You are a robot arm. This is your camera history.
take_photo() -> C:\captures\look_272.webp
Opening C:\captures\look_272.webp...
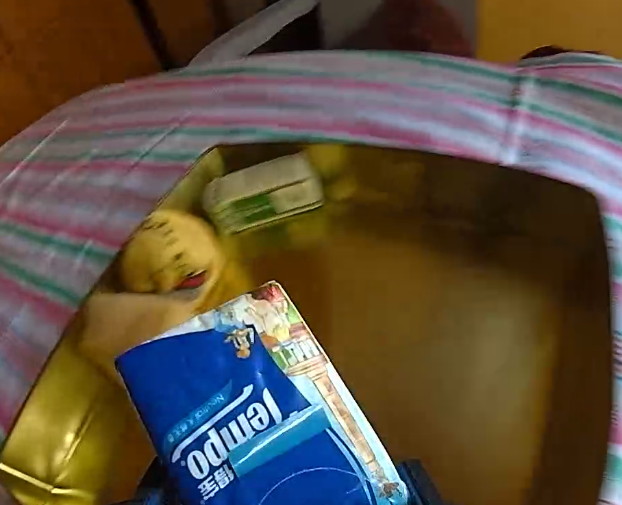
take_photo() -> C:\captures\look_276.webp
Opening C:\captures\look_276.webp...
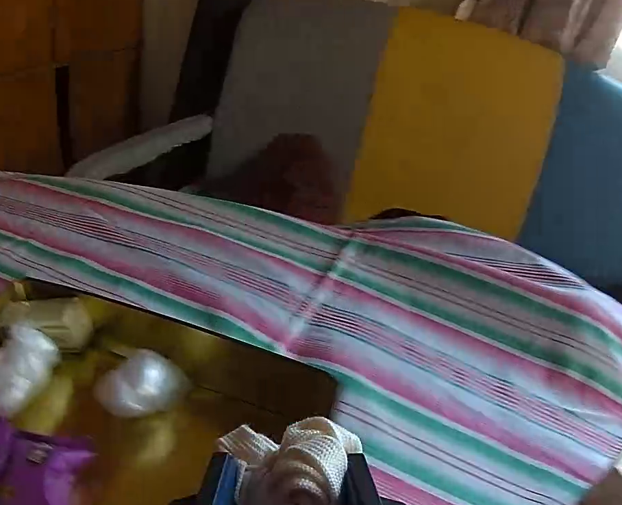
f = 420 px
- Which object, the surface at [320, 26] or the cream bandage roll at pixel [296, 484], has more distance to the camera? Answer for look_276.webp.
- The surface at [320, 26].
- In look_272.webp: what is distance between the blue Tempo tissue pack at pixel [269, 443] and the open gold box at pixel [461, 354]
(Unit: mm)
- 156 millimetres.
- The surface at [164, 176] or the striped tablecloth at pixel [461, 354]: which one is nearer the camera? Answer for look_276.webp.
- The striped tablecloth at pixel [461, 354].
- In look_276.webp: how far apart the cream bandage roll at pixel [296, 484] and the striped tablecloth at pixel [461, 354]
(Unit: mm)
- 297 millimetres.
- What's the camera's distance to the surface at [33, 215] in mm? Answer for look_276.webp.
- 479 millimetres.
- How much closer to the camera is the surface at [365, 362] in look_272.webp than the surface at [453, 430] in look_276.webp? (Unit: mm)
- 61 millimetres.
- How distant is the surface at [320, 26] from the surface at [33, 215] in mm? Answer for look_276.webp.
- 732 millimetres.
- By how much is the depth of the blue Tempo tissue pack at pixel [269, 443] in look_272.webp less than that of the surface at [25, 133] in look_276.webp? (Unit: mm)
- 873 millimetres.
